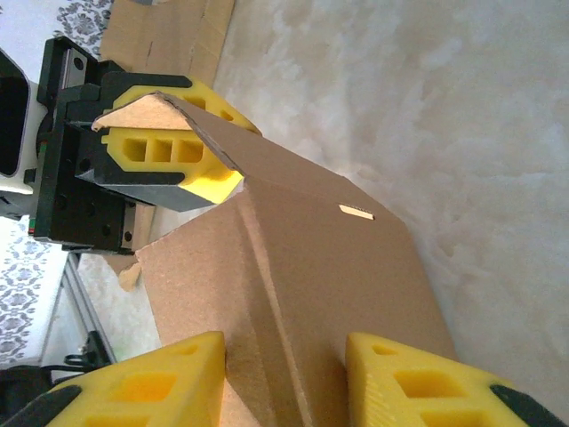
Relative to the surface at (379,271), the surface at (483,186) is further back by 5 cm.
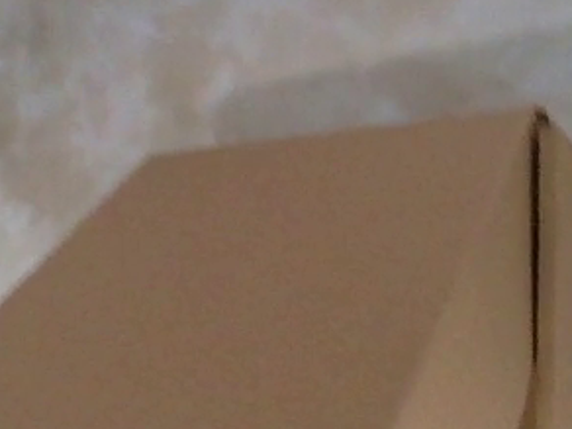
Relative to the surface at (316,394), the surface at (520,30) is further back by 12 cm.
